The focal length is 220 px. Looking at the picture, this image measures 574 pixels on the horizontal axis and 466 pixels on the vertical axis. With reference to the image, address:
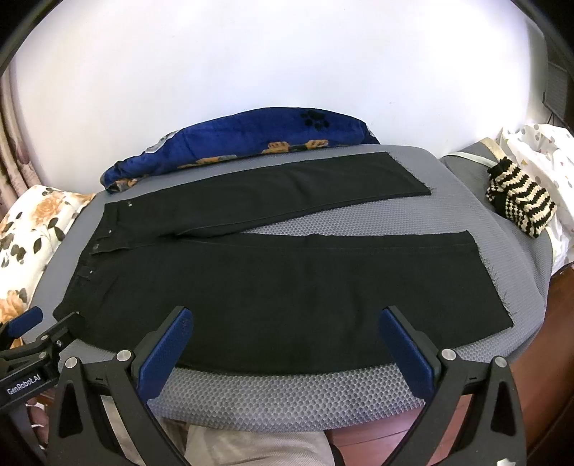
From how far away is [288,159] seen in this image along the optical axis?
1.657 feet

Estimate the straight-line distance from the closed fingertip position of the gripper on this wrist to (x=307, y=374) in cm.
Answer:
11.2

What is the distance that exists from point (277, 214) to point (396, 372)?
0.954 ft

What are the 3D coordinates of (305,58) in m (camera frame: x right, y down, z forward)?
(0.055, -0.493, 0.435)

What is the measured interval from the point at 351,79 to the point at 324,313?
0.602 meters

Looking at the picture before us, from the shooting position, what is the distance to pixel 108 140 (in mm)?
519

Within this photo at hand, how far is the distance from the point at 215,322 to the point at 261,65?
1.982ft

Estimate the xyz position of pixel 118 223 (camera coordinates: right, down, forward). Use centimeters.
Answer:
(-38.0, -4.7, 39.9)

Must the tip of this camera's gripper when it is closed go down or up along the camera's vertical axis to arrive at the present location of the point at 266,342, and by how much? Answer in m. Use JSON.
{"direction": "down", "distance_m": 0.070}

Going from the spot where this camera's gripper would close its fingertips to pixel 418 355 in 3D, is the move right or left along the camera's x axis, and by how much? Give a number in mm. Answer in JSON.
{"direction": "right", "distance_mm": 50}

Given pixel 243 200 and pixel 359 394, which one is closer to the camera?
pixel 359 394

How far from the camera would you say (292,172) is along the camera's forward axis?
45.7cm

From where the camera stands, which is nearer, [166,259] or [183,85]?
[166,259]

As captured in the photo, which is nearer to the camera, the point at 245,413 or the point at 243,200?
the point at 245,413

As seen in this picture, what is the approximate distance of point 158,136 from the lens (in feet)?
1.806

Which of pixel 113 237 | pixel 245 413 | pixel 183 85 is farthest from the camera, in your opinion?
pixel 183 85

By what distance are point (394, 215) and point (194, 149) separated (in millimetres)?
483

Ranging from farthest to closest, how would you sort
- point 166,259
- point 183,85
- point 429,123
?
point 429,123, point 183,85, point 166,259

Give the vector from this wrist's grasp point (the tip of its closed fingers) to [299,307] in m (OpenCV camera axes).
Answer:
(0.016, 0.037, 0.117)

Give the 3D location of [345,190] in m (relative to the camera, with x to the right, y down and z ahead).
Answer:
(0.114, -0.099, 0.396)

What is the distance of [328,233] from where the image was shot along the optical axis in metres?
0.327

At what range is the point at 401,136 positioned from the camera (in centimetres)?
57.6

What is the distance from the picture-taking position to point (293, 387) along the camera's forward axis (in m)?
0.181

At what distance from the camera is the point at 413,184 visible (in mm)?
398

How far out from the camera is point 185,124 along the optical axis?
1.774 ft

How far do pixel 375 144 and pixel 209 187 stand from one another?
461mm

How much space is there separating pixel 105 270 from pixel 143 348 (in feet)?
1.200
